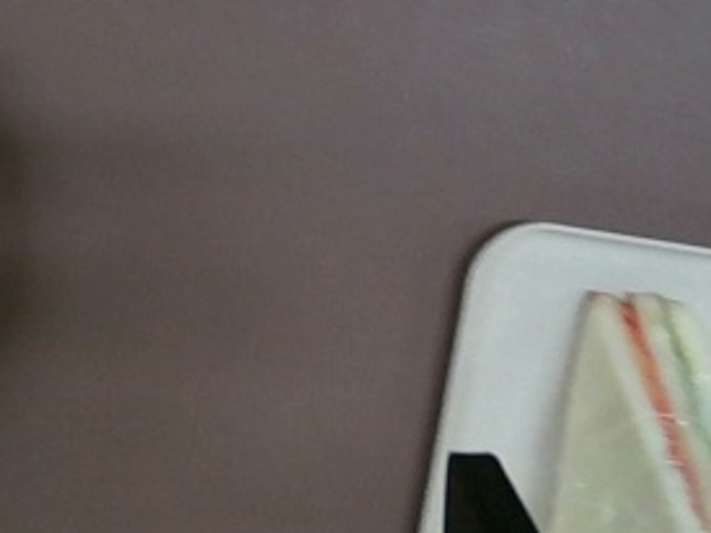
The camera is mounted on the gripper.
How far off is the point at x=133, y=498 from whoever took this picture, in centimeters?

49.7 cm

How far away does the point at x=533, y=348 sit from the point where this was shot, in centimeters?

49.7 cm

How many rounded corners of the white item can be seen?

Just one rounded corner is in view.

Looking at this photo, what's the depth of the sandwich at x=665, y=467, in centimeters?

51.4 cm

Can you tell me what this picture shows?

A wedge-shaped sandwich with red and green layers sits on a white tray on a plain brownish-grey surface, with a black gripper tip at the bottom edge.

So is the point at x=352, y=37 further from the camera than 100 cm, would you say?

no

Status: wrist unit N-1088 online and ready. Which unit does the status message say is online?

The status message says unit N-1088 is online.

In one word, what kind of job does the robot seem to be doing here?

Serving

